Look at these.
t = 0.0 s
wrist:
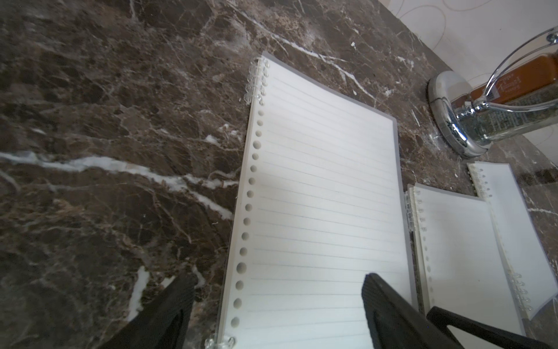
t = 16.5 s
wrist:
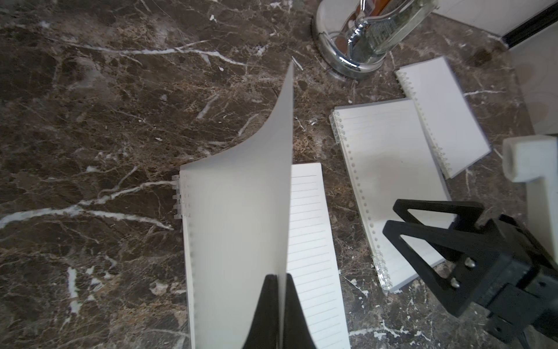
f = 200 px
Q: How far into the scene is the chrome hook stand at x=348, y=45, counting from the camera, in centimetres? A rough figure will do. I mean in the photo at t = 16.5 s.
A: That's 32 centimeters.
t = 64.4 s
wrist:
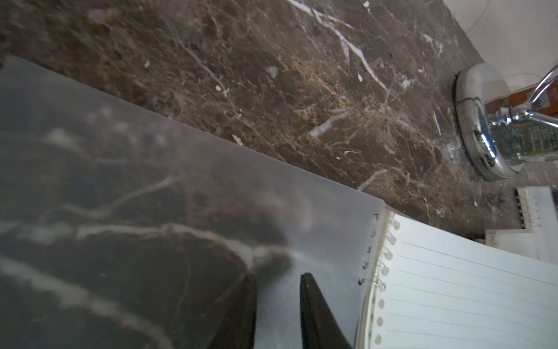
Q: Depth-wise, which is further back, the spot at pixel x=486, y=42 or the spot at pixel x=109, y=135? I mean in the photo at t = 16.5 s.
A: That's the spot at pixel x=486, y=42.
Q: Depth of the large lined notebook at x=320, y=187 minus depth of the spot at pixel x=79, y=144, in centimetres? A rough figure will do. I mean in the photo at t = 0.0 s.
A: 7 centimeters behind.
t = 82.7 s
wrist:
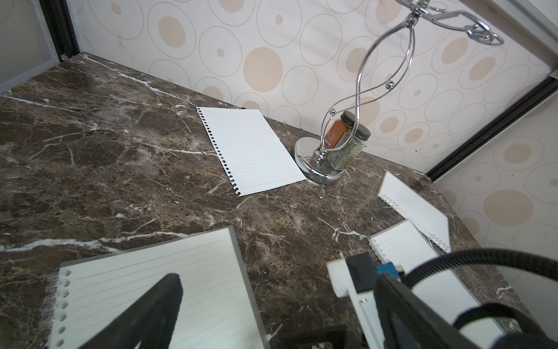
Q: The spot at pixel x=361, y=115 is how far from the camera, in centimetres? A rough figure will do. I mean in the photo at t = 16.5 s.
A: Its depth is about 32 centimeters.
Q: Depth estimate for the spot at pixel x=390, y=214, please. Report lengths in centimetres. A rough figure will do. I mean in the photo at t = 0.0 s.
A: The spot at pixel x=390, y=214 sits about 21 centimeters away.
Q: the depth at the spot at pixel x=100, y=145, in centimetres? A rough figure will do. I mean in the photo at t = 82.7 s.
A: The depth is 31 centimeters.
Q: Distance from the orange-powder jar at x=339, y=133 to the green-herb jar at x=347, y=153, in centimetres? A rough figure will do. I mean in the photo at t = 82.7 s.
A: Around 5 centimeters.
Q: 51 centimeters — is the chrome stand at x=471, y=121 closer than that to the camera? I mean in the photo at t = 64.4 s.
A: Yep.
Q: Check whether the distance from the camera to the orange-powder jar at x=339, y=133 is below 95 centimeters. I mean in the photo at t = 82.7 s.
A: Yep.
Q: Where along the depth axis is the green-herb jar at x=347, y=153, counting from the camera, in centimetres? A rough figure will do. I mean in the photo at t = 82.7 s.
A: Roughly 45 centimeters from the viewpoint.
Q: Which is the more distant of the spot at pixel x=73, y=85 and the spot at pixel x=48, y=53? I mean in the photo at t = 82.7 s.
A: The spot at pixel x=48, y=53 is deeper.
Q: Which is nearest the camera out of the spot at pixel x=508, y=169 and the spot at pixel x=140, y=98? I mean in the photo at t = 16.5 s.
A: The spot at pixel x=140, y=98 is in front.
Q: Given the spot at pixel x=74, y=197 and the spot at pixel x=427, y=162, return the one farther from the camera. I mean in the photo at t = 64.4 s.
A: That would be the spot at pixel x=427, y=162.
